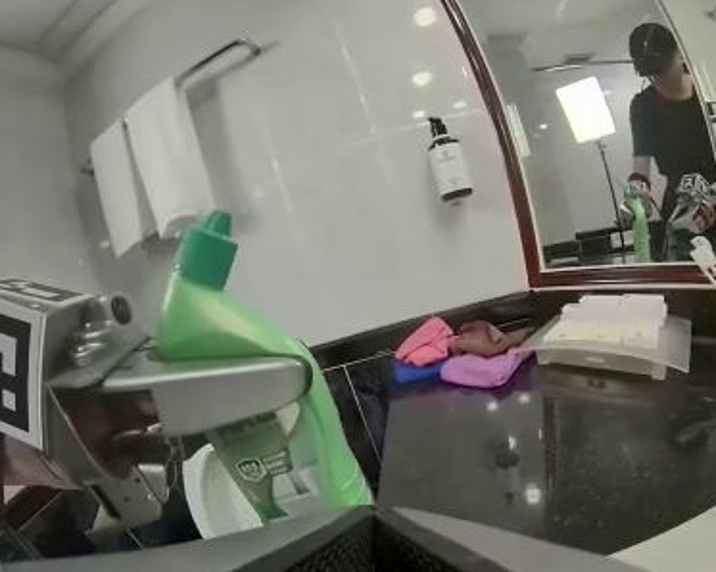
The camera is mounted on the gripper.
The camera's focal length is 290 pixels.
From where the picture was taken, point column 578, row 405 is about 297 millimetres away.
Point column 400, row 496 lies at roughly 262 millimetres from the camera.
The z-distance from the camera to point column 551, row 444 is 255 millimetres.
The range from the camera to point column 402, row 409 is 447 millimetres.
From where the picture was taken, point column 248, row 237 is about 696 millimetres away.
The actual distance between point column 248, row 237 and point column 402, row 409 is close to 530 millimetres.
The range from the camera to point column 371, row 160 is 629 millimetres.
